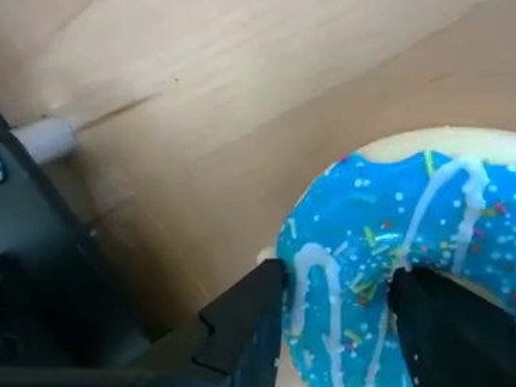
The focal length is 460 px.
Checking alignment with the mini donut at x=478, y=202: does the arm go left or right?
right
